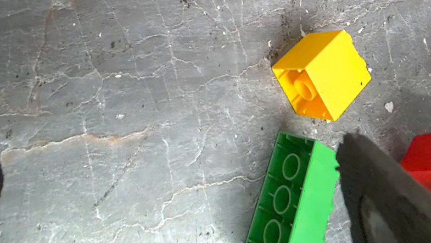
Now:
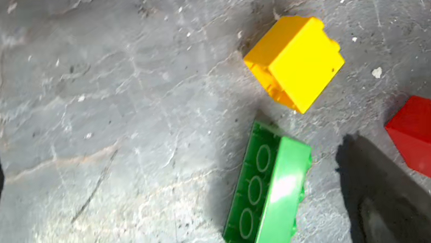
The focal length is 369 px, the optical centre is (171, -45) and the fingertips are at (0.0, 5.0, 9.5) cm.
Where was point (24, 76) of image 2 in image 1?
[66, 41]
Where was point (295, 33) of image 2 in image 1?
[328, 42]
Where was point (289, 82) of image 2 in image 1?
[322, 86]
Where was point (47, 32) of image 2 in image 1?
[94, 2]
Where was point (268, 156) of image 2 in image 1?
[297, 164]
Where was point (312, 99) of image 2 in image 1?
[341, 109]
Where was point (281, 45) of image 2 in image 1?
[315, 51]
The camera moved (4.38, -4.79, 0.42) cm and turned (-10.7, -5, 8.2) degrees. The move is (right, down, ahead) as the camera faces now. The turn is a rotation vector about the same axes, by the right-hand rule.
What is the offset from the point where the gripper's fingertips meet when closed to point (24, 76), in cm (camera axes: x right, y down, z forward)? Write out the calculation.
Match in image 1: (66, 41)
Lens distortion: small
Without the rotation = (66, 41) rotated by (10.7, 5, -8.2) degrees = (110, -19)
Disparity in y = -19 − 76 = -95 px
Pixels from centre = -19 − (-45) = 26 px
Depth = (focal length × move down − pixels from centre × move ahead) / disparity = (369 × (-4.79) − 26 × 0.42) / (-95) = (-1767.51 − 10.92) / (-95) = -1778.43 / (-95) = 18.7 cm
Right of the camera ≈ -7.5 cm
Down from the camera ≈ 5.8 cm
From the fingertips = (right, down, depth) − fingertips = (-7.5, 5.8, 18.7) − (0.0, 5.0, 9.5) = (-7.5, 0.8, 9.2) cm
Is that point where the fingertips would close? no
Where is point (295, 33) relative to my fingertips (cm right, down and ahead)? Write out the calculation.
Match in image 1: (328, 42)
Lens distortion: small
Without the rotation = (328, 42) rotated by (10.7, 5, -8.2) degrees = (370, -52)
Disparity in y = -52 − 33 = -85 px
Pixels from centre = -52 − (-45) = -7 px
Depth = (focal length × move down − pixels from centre × move ahead) / disparity = (369 × (-4.79) − (-7) × 0.42) / (-85) = (-1767.51 − (-2.94)) / (-85) = -1764.57 / (-85) = 20.8 cm
Right of the camera ≈ 7.0 cm
Down from the camera ≈ 4.1 cm
From the fingertips = (right, down, depth) − fingertips = (7.0, 4.1, 20.8) − (0.0, 5.0, 9.5) = (7.0, -0.9, 11.3) cm
Is that point where the fingertips would close? no
